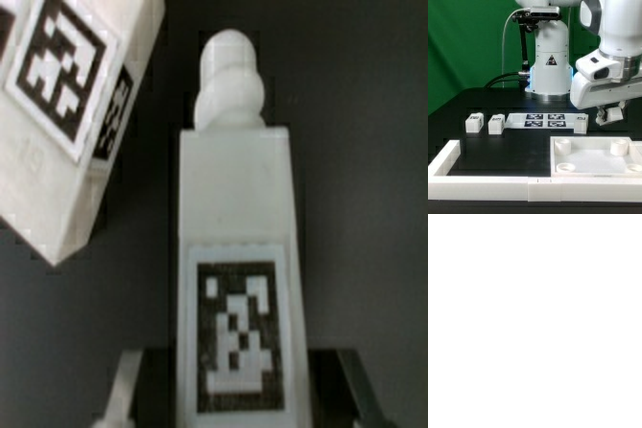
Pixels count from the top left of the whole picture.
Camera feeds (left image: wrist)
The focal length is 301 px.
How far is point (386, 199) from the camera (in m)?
0.135
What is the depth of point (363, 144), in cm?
13.3
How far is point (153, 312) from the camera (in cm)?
12.5
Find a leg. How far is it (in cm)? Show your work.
Position in the image: (233, 249)
Edge pixels: (178, 229), (295, 229)
Span in pixels = 295 - 178 = 117 px
Real span ≈ 2.9 cm
Distance from the camera = focal length * real span / span in pixels = 301 * 2.9 / 117 = 7.5 cm
